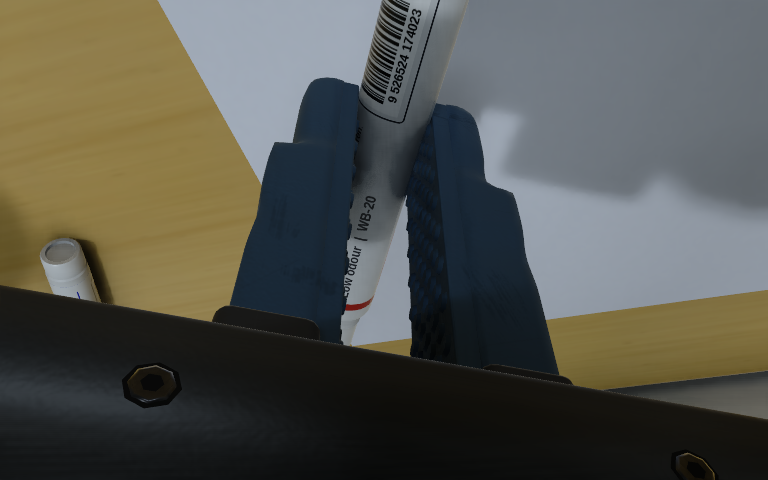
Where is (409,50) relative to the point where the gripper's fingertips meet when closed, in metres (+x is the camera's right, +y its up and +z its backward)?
(0.005, 0.011, 0.025)

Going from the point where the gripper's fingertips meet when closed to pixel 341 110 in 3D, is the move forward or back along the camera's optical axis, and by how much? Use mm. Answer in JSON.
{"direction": "back", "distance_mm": 18}

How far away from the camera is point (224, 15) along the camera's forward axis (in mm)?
196

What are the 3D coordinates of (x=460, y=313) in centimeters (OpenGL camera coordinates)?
(1.0, -1.0, -9.6)

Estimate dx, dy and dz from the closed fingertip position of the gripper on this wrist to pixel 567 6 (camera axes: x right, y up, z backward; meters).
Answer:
(0.050, 0.040, -0.038)

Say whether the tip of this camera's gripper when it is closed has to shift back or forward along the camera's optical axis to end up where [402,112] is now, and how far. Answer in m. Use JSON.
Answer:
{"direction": "back", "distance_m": 0.018}

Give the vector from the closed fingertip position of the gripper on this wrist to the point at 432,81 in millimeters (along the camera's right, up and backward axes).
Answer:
(9, 7, 20)

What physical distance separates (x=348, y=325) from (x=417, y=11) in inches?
3.18

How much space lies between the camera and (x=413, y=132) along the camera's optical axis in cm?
13.7

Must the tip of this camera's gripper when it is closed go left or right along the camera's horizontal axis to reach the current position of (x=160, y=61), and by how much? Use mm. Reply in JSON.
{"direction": "left", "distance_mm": 67}

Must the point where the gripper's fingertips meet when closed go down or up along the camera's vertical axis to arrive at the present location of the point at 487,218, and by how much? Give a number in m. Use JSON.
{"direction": "down", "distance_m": 0.020}

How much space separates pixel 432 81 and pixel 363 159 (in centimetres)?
2.1

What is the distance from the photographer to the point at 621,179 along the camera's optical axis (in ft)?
0.760

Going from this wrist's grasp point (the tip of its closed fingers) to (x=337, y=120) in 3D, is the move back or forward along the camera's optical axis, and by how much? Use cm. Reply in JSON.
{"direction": "back", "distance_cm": 2.2}

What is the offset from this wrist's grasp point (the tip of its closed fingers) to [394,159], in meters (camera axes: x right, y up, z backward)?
(0.002, -0.007, 0.011)

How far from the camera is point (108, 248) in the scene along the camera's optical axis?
0.888 feet

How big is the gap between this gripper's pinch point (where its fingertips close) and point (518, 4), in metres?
0.067

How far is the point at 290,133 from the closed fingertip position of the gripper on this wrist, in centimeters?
8.1

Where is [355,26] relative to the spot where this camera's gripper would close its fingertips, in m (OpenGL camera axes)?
(-0.008, 0.037, -0.045)
